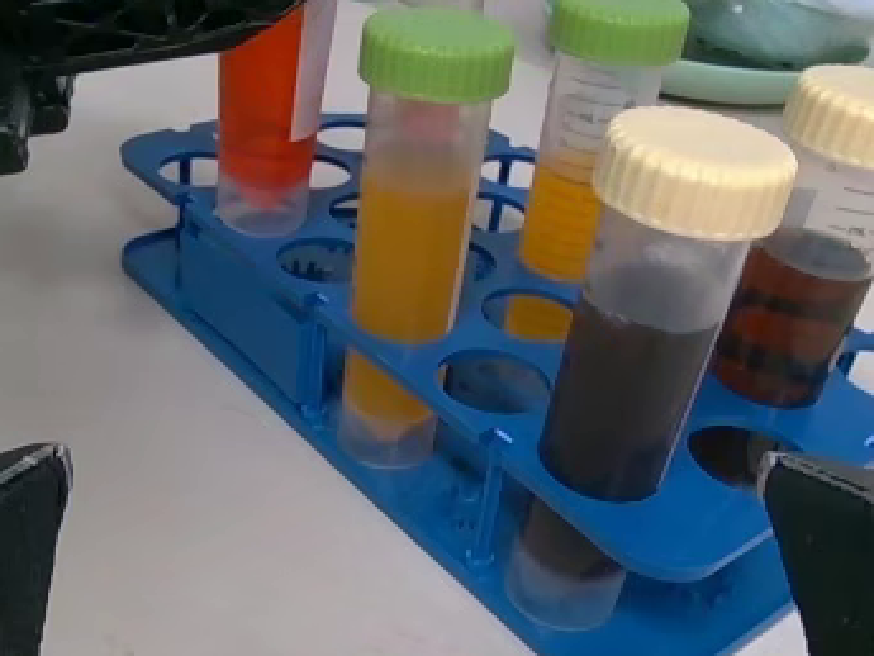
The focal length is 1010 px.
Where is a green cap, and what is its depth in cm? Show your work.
Location: (604, 24)
Opposite edges: (551, 24), (687, 24)
Apparent span = 687 - 551 = 136 px
True span ≈ 3.3 cm
Distance from the camera = focal length × true span / apparent span = 1010 × 3.3 / 136 = 24.5 cm
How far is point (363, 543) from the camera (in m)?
0.26
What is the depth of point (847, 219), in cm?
21.1
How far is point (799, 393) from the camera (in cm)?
23.9
